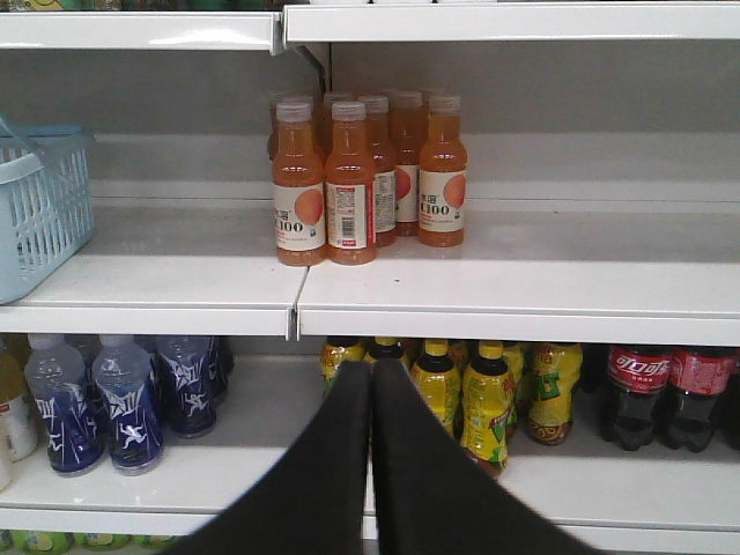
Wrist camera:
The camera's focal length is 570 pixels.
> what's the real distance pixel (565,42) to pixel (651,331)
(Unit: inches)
17.5 inches
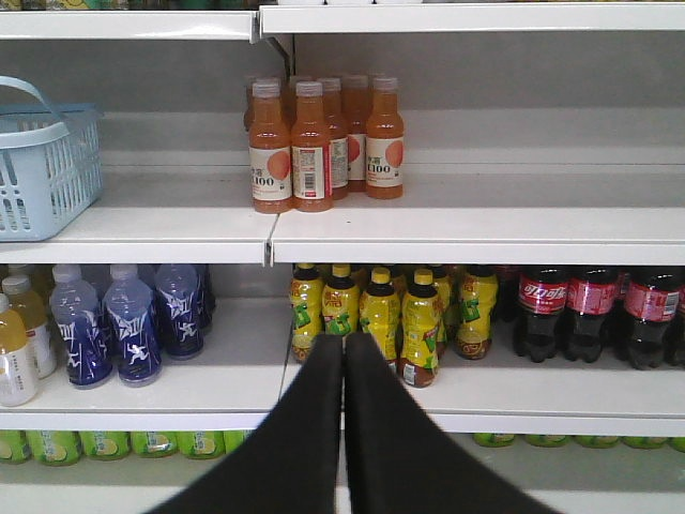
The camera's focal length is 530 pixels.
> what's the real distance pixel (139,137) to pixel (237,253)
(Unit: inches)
17.3 inches
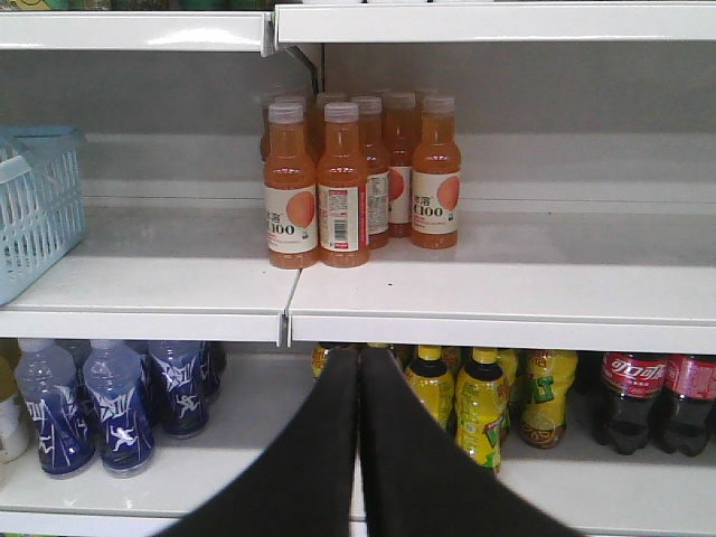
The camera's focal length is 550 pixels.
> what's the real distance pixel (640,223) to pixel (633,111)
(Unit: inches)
6.5 inches
